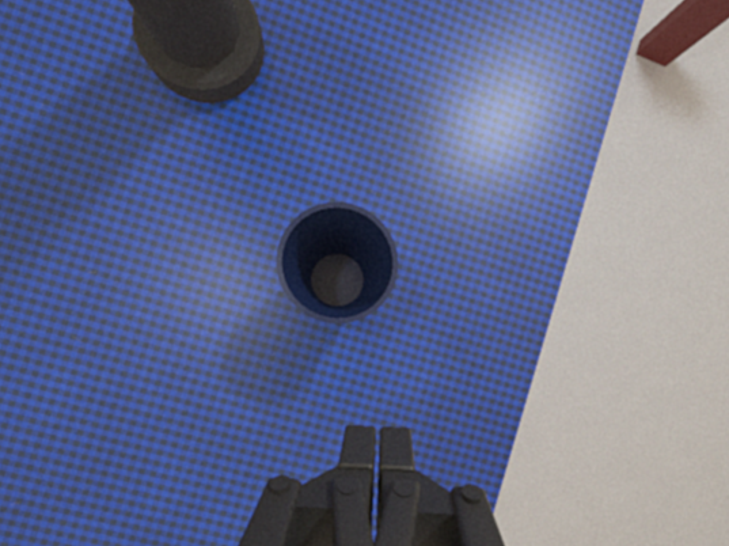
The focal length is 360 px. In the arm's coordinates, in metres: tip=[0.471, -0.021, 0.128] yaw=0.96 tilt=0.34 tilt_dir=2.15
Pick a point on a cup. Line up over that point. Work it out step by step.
Cup: at (337, 262)
Going straight down, the gripper lands at: (350, 369)
Gap right in the picture ≈ -0.014 m
Gap up in the picture ≈ 0.087 m
Picture right, in the arm's axes = (cos(yaw), sin(yaw)) = (cos(0.96), sin(0.96)) = (0.574, 0.819)
Picture up, in the arm's axes = (-sin(yaw), cos(yaw)) = (-0.819, 0.574)
Move = gap right × picture right + gap up × picture up = -0.014 × (0.574, 0.819) + 0.087 × (-0.819, 0.574) = (-0.079, 0.038) m
Goal = tip + move = (0.471, -0.021) + (-0.079, 0.038) = (0.392, 0.017) m
Distance to move = √((-0.079)² + 0.038²) = 0.088 m
Lined up already (within 0.02 m)? 0.088 ≥ 0.02, so no
